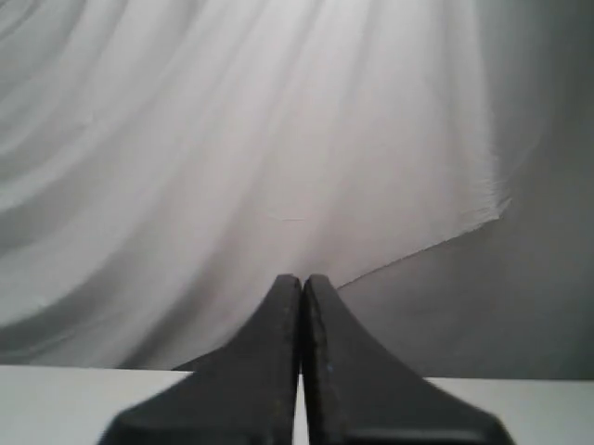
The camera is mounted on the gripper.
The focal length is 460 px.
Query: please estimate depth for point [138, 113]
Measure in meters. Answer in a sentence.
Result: The depth is 1.074m.
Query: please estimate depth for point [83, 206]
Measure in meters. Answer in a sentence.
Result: The depth is 1.135m.
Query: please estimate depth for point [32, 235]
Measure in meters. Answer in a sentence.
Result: The depth is 1.171m.
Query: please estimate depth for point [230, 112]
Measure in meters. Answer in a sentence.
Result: The depth is 1.011m.
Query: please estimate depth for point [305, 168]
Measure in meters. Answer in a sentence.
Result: The depth is 0.974m.
